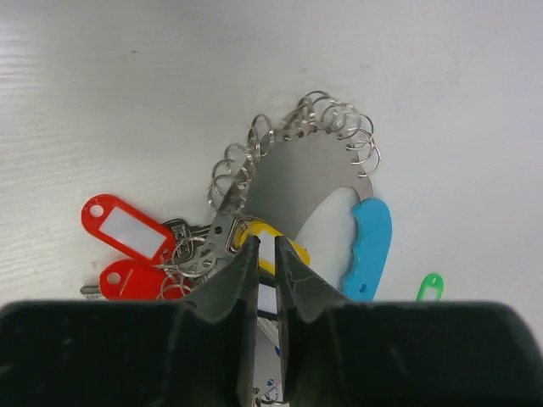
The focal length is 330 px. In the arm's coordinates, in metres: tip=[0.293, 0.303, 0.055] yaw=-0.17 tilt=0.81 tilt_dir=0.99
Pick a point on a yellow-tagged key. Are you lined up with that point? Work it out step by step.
Yellow-tagged key: at (257, 228)
Spot straight below the gripper: (241, 225)
Gap right in the image: about 0.009 m
Gap up in the image: about -0.003 m
Image right, in the arm's axes = (cos(yaw), sin(yaw)) = (cos(-0.17), sin(-0.17)) = (0.986, -0.169)
Image up, in the arm's axes = (-sin(yaw), cos(yaw)) = (0.169, 0.986)
Move = gap right * image right + gap up * image up = 0.009 * (0.986, -0.169) + (-0.003) * (0.169, 0.986) = (0.008, -0.004) m
Target = tip + move = (0.293, 0.303) + (0.008, -0.004) = (0.301, 0.299) m
Length of the move = sqrt(0.008^2 + (-0.004)^2) = 0.009 m
Lined up (within 0.02 m)? 0.009 < 0.02, so yes
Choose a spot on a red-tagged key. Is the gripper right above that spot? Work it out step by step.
Red-tagged key: at (110, 220)
Spot straight below the gripper: (241, 225)
Gap right in the image: about -0.066 m
Gap up in the image: about 0.006 m
Image right, in the arm's axes = (cos(yaw), sin(yaw)) = (cos(-0.17), sin(-0.17)) = (0.986, -0.169)
Image up, in the arm's axes = (-sin(yaw), cos(yaw)) = (0.169, 0.986)
Move = gap right * image right + gap up * image up = -0.066 * (0.986, -0.169) + 0.006 * (0.169, 0.986) = (-0.064, 0.017) m
Target = tip + move = (0.293, 0.303) + (-0.064, 0.017) = (0.229, 0.320) m
Length of the move = sqrt((-0.064)^2 + 0.017^2) = 0.066 m
Lined up (within 0.02 m)? 0.066 >= 0.02, so no
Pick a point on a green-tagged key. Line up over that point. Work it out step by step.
Green-tagged key: at (430, 292)
Spot straight below the gripper: (241, 225)
Gap right in the image: about 0.155 m
Gap up in the image: about -0.068 m
Image right, in the arm's axes = (cos(yaw), sin(yaw)) = (cos(-0.17), sin(-0.17)) = (0.986, -0.169)
Image up, in the arm's axes = (-sin(yaw), cos(yaw)) = (0.169, 0.986)
Move = gap right * image right + gap up * image up = 0.155 * (0.986, -0.169) + (-0.068) * (0.169, 0.986) = (0.141, -0.093) m
Target = tip + move = (0.293, 0.303) + (0.141, -0.093) = (0.434, 0.210) m
Length of the move = sqrt(0.141^2 + (-0.093)^2) = 0.169 m
Lined up before the move (within 0.02 m)? 0.169 >= 0.02, so no
